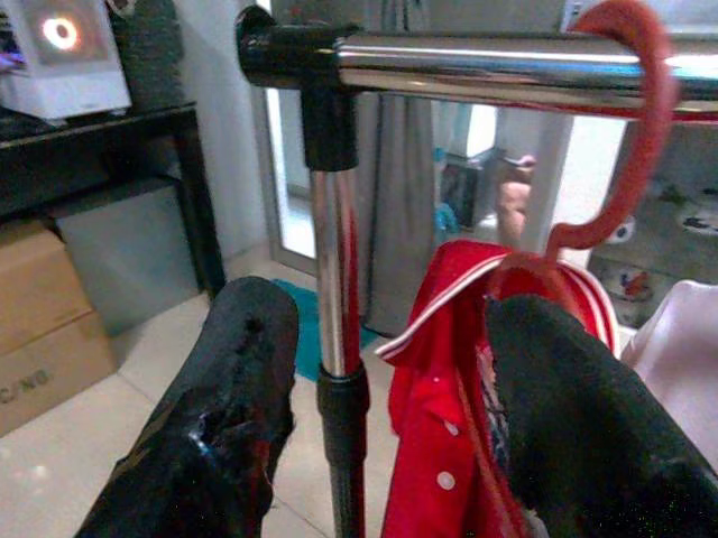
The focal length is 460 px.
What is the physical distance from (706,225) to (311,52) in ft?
2.44

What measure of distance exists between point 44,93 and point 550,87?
1090 mm

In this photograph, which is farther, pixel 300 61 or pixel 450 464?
pixel 450 464

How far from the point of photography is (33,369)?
1047mm

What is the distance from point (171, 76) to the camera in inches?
46.51

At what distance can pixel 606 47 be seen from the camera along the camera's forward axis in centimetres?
13.2

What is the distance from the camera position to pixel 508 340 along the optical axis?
3.58 inches

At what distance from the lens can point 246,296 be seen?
86 mm

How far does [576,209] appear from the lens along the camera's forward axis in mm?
670

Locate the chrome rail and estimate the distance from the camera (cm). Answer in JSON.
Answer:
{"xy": [505, 67], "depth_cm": 14.8}

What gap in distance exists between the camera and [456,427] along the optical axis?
0.28 m

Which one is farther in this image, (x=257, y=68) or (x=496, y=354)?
(x=257, y=68)

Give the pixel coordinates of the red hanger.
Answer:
[651, 132]

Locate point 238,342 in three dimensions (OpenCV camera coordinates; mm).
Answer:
(-19, 12, 73)

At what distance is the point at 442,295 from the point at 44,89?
40.35 inches

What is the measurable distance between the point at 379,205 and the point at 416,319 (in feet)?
2.68

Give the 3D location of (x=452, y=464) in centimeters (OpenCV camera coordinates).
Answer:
(6.0, 12.6, 28.5)

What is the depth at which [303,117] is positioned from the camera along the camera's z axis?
205mm

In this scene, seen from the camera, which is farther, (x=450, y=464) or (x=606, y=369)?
(x=450, y=464)
